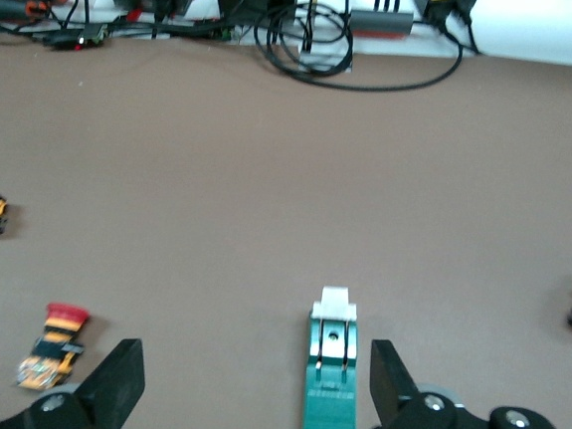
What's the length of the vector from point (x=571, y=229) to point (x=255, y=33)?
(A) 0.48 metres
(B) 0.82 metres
(A) 0.48 metres
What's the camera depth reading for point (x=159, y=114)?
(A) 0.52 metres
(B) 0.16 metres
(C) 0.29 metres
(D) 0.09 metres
(A) 0.52 metres
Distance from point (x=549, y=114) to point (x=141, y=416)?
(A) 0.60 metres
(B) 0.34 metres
(A) 0.60 metres
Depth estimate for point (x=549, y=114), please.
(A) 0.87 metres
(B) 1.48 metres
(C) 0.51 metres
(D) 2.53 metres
(C) 0.51 metres
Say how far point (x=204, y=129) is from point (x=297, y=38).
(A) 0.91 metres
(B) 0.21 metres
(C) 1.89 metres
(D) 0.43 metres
(B) 0.21 metres
